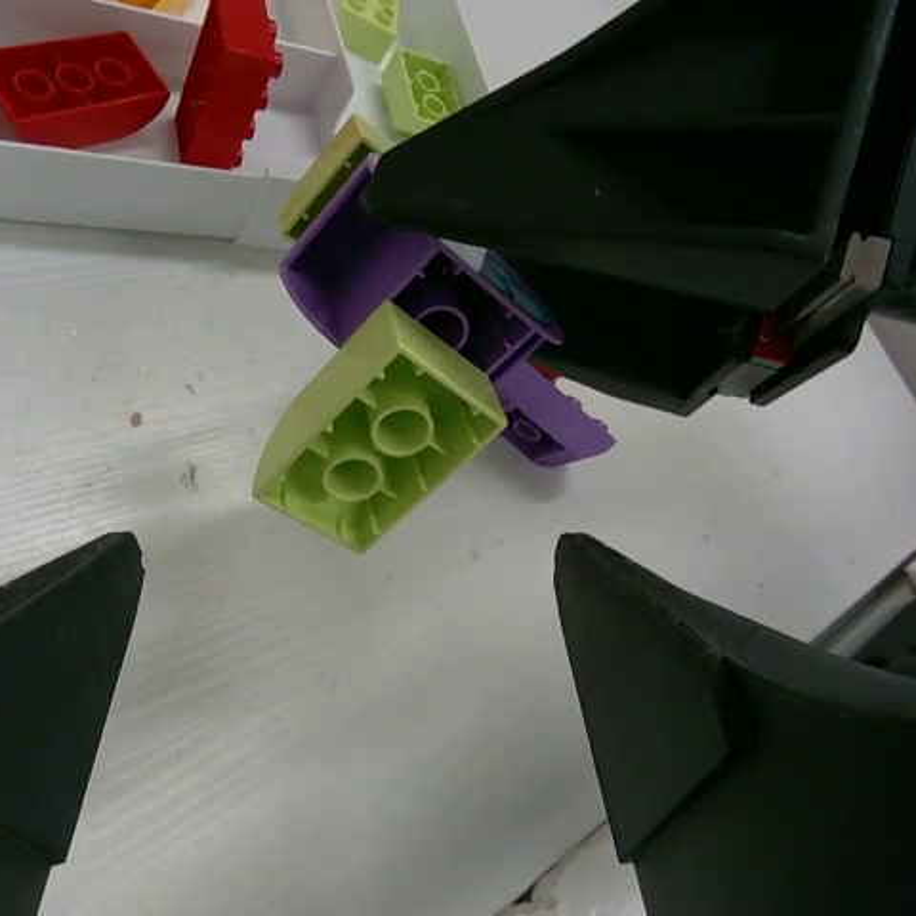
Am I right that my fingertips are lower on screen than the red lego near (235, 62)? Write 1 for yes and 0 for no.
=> 1.
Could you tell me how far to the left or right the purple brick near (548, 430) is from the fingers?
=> 0.076m right.
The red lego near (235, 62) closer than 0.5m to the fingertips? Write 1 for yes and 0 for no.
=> 1
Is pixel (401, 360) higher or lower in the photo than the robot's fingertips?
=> Higher.
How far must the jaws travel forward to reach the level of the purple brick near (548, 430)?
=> 0.132m.
